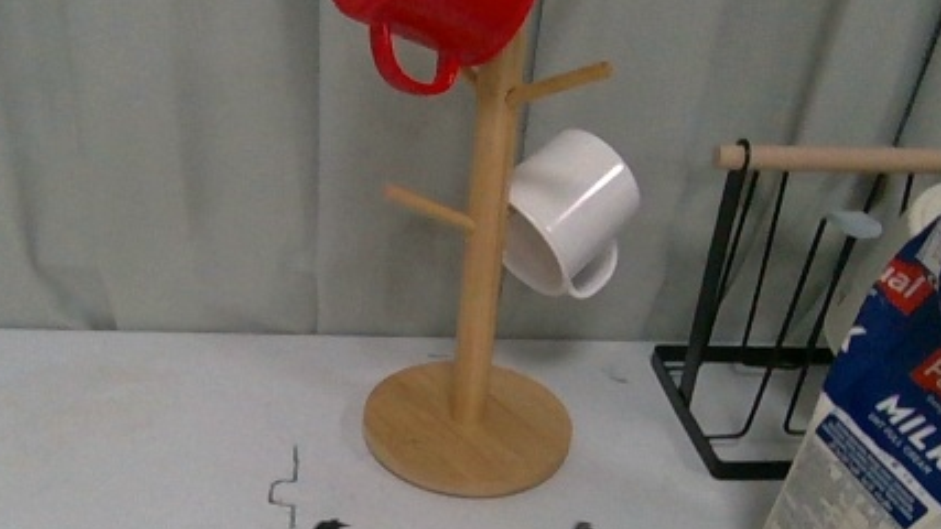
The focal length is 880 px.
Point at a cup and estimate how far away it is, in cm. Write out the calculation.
Position in the image: (574, 197)
Edge pixels: (537, 289), (596, 137)
Size in pixels = √((596 - 537)² + (289 - 137)²) = 163 px
Physical size ≈ 9.0 cm
Distance = focal length · physical size / size in pixels = 880 · 9.0 / 163 = 48.6 cm
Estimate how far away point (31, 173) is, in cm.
56.2
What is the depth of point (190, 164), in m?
0.549
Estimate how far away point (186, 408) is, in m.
0.568
